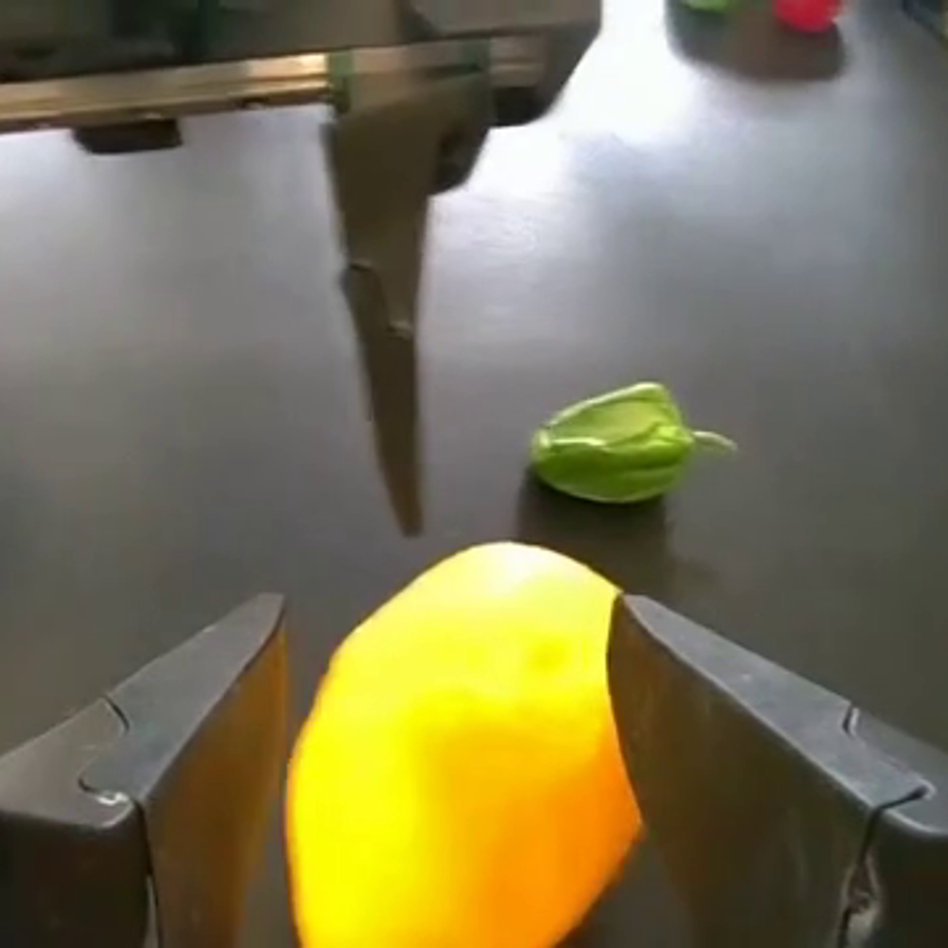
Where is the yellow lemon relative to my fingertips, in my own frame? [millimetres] right by 1 mm / down by 26 mm / back by 5 mm
